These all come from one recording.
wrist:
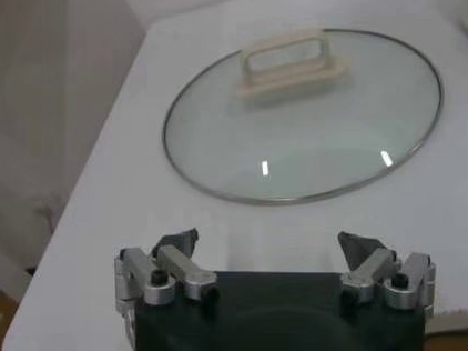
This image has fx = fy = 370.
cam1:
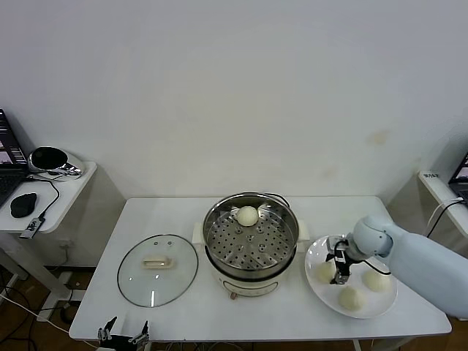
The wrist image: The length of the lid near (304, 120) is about 27.3 centimeters.
